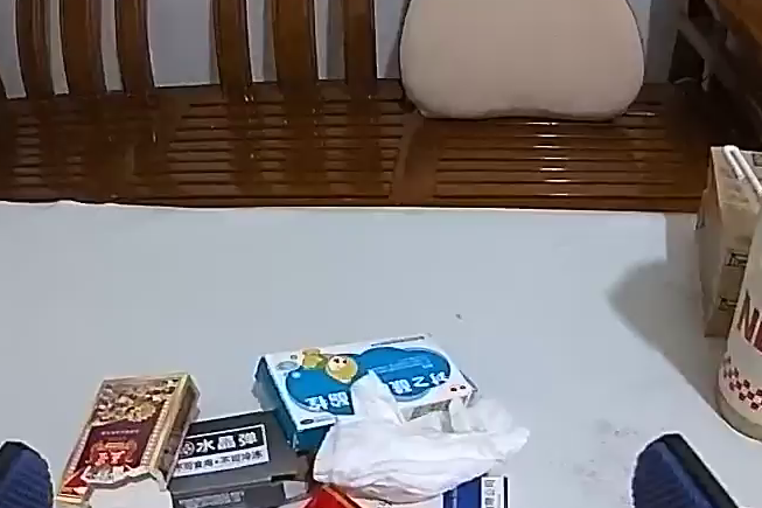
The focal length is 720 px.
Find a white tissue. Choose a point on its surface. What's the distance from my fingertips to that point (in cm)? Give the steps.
Where the fingertips would meet: pixel (352, 445), depth ≈ 12.9 cm
White tissue: pixel (389, 458), depth ≈ 32.8 cm
Ahead = object depth - fingertip depth = 32.8 - 12.9 = 19.9 cm
Right of the fingertips ≈ 1.9 cm
Down from the fingertips ≈ 6.3 cm
Total distance = √(ahead² + right² + down²) = √(19.9² + 1.9² + 6.3²) = 21.0 cm
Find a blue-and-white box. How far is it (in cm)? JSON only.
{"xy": [303, 390], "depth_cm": 38.8}
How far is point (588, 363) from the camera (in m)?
0.44
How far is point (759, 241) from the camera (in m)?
0.32
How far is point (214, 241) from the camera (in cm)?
58.0
